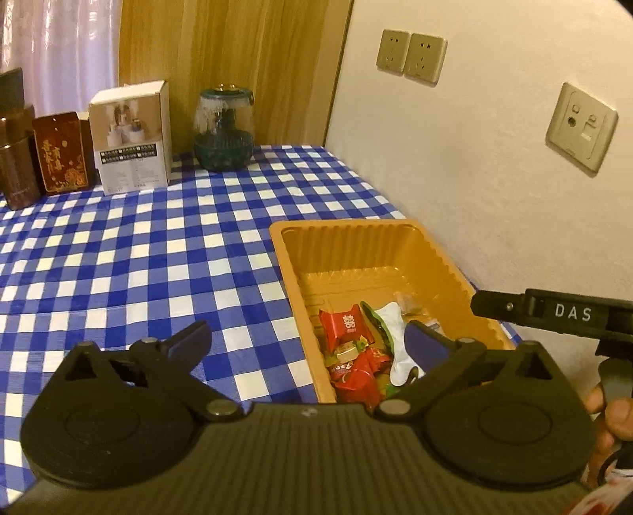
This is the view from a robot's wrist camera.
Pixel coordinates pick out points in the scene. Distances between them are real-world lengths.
measured distance the spot at pixel (267, 206) to the spot at pixel (193, 229): 0.13 m
the spot at pixel (136, 75) to the spot at pixel (336, 270) straight line: 0.54 m
the spot at pixel (267, 206) z distance from camera: 0.49 m
the spot at pixel (371, 198) z distance from camera: 0.57 m
the spot at pixel (336, 270) depth (from camera): 0.39 m
the spot at pixel (136, 75)/the spot at pixel (283, 41) farther from lens: The spot at pixel (283, 41)
